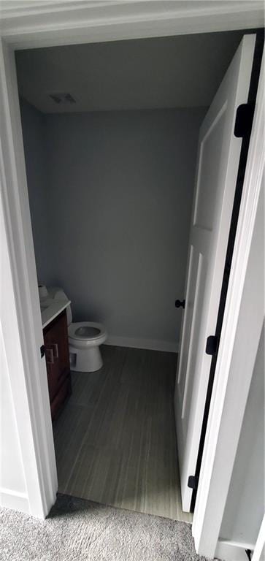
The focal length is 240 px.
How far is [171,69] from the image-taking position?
52.8 inches

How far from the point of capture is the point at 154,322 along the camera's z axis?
2508 mm

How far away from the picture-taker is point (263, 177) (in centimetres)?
64

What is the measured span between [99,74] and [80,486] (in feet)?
7.60

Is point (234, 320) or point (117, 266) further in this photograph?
point (117, 266)

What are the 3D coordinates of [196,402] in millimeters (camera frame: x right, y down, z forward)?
(275, 530, 1044)

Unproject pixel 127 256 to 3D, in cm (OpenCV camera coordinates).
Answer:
(-5, -24, 237)

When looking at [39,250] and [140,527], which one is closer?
[140,527]

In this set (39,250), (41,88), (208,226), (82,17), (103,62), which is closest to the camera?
(82,17)

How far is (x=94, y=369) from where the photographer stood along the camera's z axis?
2.22 meters

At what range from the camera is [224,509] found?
985mm

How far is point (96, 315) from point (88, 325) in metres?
0.30

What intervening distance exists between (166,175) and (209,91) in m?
0.64

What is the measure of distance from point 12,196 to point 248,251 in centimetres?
77

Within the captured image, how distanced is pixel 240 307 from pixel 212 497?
0.80 metres

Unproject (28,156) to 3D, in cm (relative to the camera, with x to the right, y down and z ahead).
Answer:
(-84, -100, 194)

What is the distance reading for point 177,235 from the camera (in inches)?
87.6

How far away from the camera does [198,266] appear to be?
119cm

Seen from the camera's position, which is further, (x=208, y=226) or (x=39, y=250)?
(x=39, y=250)

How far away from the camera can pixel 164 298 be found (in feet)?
7.95

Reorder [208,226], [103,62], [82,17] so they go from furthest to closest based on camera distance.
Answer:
1. [103,62]
2. [208,226]
3. [82,17]

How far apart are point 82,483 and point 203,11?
78.3 inches

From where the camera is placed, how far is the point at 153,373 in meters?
2.22
